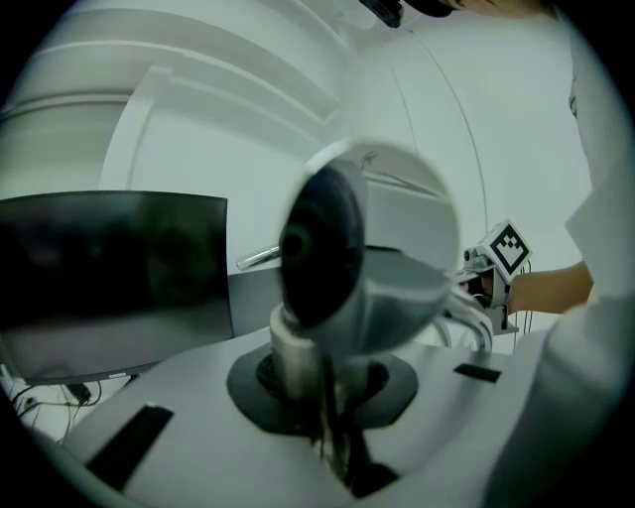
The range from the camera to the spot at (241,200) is 51.2 cm.
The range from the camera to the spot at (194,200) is 23.7 cm.
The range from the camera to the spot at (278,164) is 62.3 cm.
